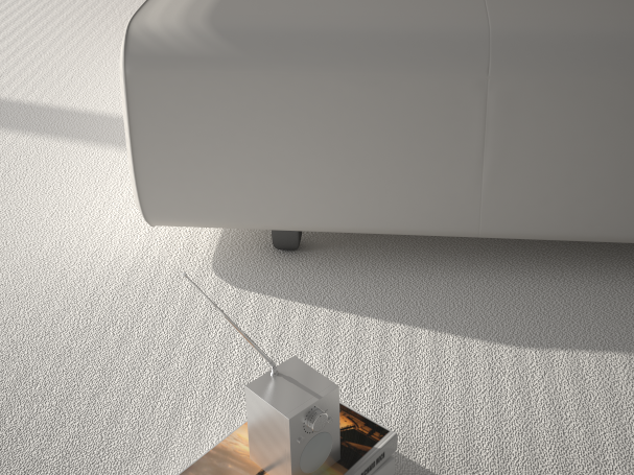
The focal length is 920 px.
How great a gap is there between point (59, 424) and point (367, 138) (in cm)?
73

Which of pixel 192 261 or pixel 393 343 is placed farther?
pixel 192 261

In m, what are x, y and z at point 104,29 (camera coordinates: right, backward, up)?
(-0.76, -3.26, 0.75)

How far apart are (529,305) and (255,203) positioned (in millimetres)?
561

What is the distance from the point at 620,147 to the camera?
167 cm

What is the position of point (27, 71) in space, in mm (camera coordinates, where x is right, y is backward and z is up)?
(-928, -2915, 531)

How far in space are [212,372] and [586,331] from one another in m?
0.68

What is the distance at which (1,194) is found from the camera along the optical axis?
2214 mm

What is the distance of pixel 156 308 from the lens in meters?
1.81

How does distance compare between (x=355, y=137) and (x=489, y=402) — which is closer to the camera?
(x=489, y=402)

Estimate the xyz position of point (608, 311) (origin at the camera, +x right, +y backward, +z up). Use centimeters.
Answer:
(55, -177, -14)

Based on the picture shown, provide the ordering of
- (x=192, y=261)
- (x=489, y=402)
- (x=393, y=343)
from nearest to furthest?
(x=489, y=402) < (x=393, y=343) < (x=192, y=261)

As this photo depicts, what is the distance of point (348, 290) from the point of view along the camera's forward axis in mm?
1843

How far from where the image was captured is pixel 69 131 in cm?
252

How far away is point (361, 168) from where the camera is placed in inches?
68.7

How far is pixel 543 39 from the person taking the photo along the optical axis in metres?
1.61

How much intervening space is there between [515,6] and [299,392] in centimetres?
88

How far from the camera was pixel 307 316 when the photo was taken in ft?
5.82

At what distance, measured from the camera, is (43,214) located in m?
2.13

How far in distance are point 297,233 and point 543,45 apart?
64cm

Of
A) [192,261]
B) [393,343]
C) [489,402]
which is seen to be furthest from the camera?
[192,261]

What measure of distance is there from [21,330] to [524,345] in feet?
3.05

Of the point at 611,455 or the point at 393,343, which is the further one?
the point at 393,343
